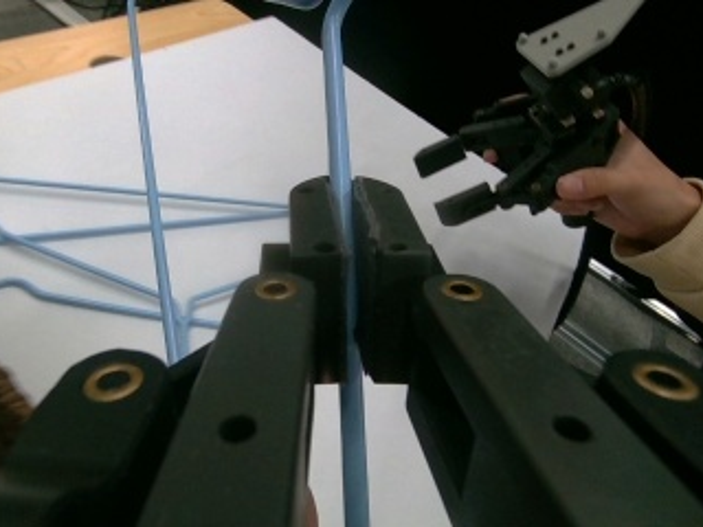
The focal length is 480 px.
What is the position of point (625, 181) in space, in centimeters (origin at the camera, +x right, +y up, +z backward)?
(18.9, 5.7, -34.5)

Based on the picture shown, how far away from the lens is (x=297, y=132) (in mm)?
503

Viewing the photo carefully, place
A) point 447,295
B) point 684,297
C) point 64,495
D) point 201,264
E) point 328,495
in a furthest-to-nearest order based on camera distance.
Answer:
point 684,297, point 201,264, point 328,495, point 447,295, point 64,495

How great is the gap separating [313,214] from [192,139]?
379mm

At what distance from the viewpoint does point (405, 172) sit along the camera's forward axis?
0.53m

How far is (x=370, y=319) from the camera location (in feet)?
0.30

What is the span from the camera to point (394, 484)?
30.7cm

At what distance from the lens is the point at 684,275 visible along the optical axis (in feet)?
1.24

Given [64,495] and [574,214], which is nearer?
[64,495]

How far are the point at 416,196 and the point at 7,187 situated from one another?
36.5cm

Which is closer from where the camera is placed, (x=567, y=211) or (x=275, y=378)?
(x=275, y=378)

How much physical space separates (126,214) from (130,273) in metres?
0.06

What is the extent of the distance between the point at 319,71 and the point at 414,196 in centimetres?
22.4

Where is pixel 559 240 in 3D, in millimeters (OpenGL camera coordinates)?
(232, 26, -555)

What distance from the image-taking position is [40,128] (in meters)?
0.38

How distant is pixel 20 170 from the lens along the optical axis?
345mm

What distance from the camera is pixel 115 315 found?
0.997 ft
